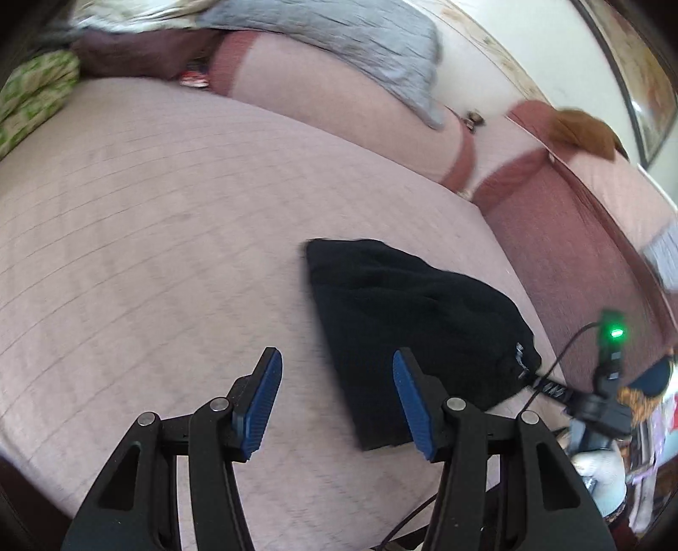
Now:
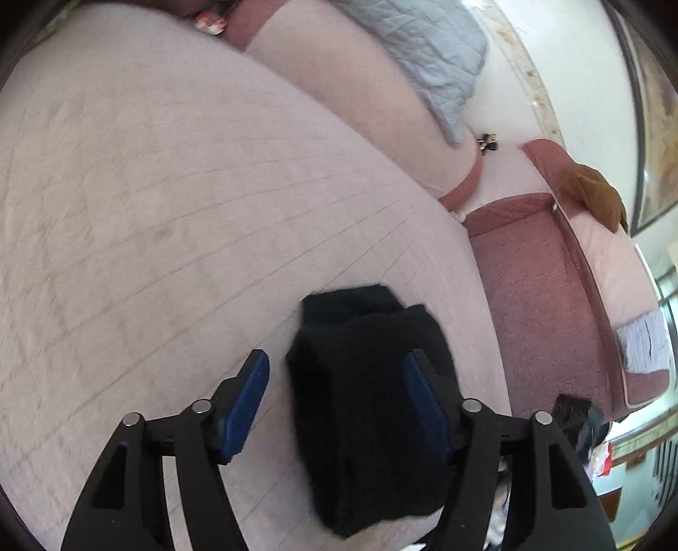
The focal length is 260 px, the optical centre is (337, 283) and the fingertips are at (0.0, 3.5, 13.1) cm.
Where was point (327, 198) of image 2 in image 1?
[318, 186]
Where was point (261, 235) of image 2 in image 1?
[264, 213]
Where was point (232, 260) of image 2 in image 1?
[242, 229]
